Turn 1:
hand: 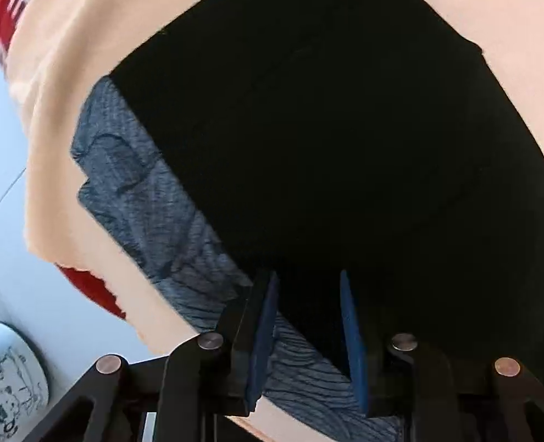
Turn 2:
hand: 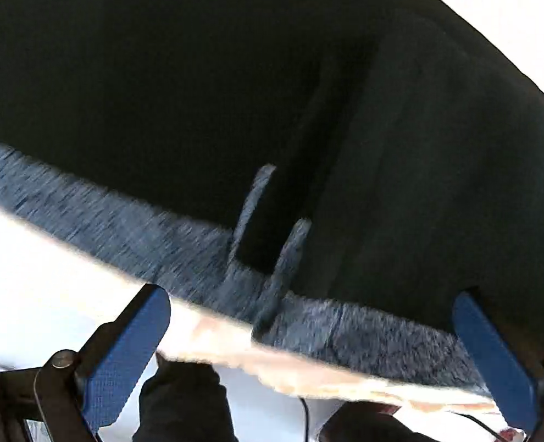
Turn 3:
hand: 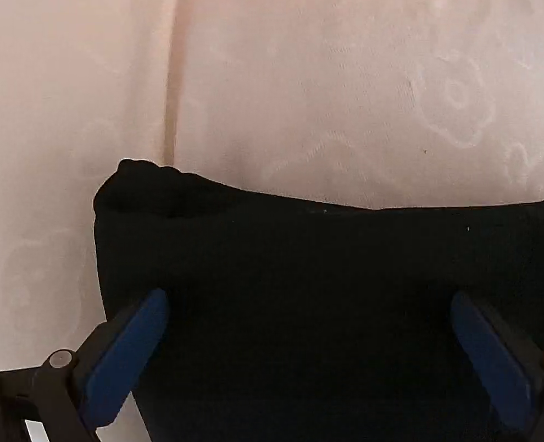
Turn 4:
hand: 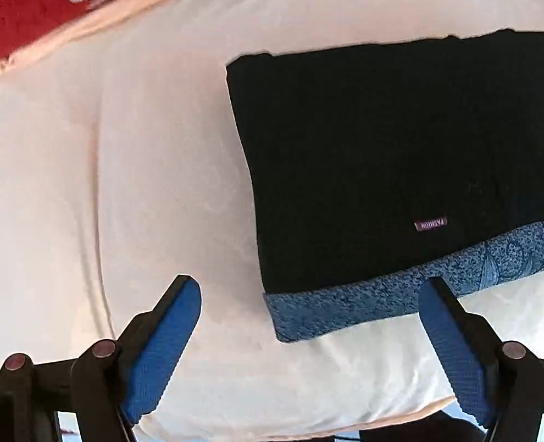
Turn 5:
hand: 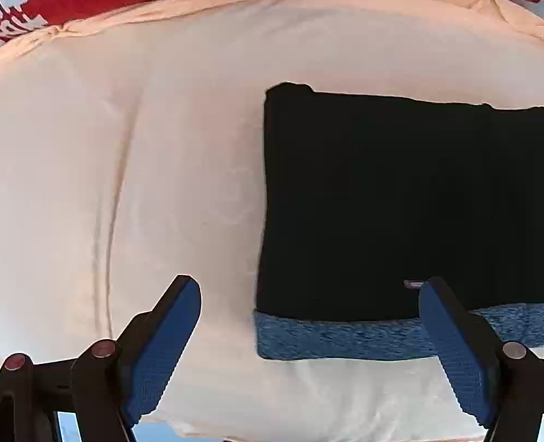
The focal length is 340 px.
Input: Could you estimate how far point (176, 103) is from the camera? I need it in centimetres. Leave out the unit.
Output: 35.5
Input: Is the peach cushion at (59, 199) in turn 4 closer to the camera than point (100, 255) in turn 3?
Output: No
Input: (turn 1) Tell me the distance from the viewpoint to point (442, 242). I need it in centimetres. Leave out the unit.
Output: 14.6
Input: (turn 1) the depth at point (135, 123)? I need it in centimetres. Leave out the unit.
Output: 13.2
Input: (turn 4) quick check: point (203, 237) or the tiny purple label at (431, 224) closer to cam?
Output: tiny purple label at (431, 224)
